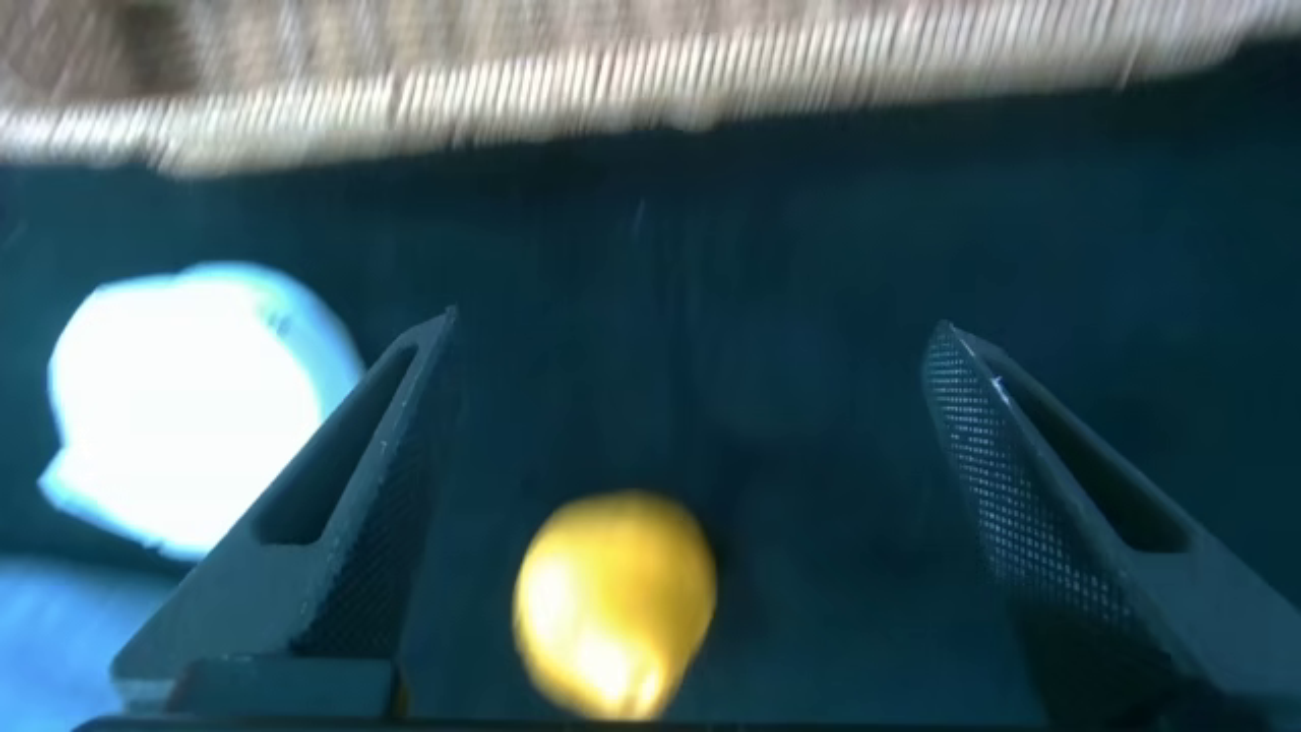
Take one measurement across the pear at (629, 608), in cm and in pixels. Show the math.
Real size ~ 6.9 cm
Endpoints: (520, 565), (703, 638)
Size in pixels = sqrt((703 - 520)**2 + (638 - 565)**2) = 197 px
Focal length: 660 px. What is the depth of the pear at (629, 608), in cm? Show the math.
Depth = focal length * real size / size in pixels = 660 * 6.9 / 197 = 23.1 cm
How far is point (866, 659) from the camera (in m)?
0.275
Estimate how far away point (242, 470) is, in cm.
24.1
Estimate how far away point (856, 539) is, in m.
0.263
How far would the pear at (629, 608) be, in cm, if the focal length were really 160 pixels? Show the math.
Depth = focal length * real size / size in pixels = 160 * 6.9 / 197 = 5.6 cm
